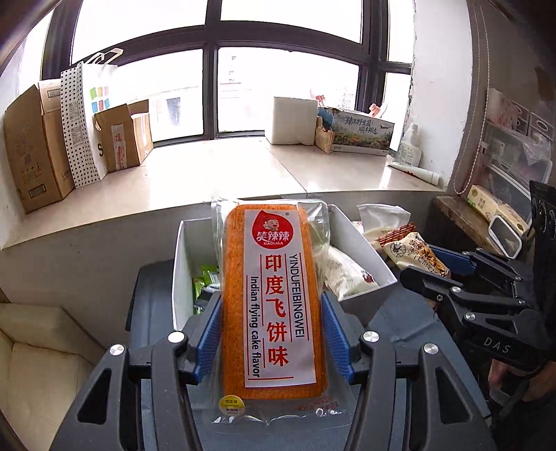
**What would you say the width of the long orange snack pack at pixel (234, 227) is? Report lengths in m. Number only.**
0.05

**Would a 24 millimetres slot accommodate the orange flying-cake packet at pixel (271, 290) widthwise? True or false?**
False.

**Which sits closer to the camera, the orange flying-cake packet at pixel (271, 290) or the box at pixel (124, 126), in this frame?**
orange flying-cake packet

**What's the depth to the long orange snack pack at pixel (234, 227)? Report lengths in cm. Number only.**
13

